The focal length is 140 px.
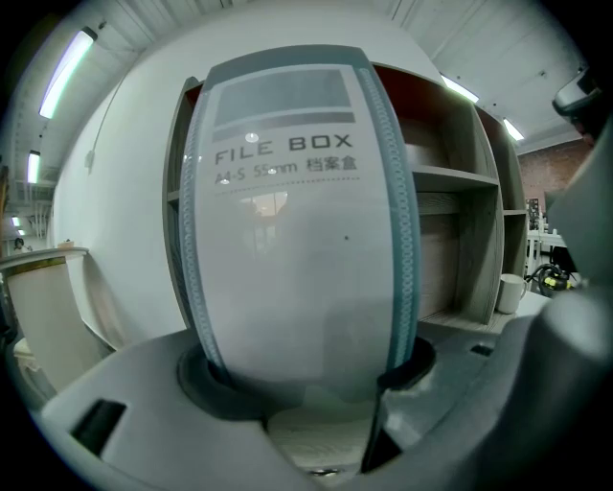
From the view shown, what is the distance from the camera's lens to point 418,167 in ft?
0.495

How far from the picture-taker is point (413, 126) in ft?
0.863

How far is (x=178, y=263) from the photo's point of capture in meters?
0.166

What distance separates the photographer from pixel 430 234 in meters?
0.284

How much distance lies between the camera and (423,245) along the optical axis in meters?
0.286

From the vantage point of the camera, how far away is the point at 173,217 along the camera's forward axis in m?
0.161

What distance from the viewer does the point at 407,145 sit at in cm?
26.9

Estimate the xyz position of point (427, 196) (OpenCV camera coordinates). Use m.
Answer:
(0.278, -0.111, 0.270)

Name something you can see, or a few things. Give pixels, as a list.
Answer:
- blue-grey file box [292, 248]
- brick wall [566, 165]

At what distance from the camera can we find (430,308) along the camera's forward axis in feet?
0.994
